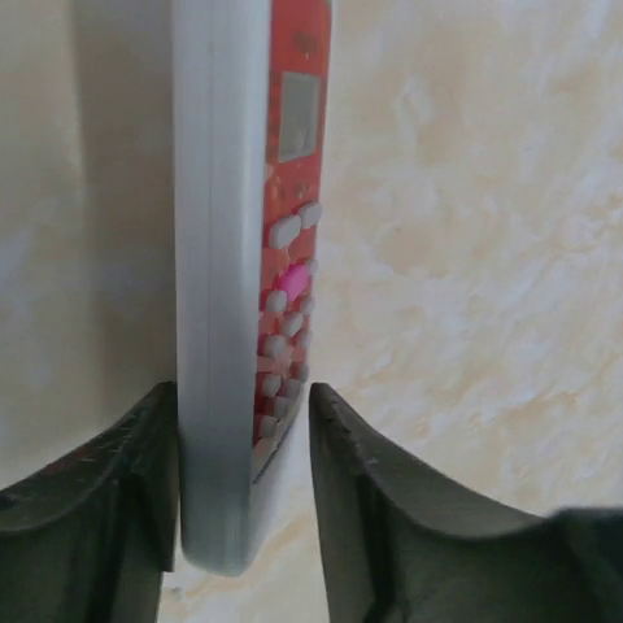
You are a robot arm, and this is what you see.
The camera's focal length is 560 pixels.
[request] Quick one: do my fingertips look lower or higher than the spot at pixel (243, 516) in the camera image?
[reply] Higher
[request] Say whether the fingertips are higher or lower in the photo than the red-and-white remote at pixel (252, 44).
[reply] Lower
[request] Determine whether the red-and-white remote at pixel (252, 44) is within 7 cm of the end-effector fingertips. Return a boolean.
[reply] False
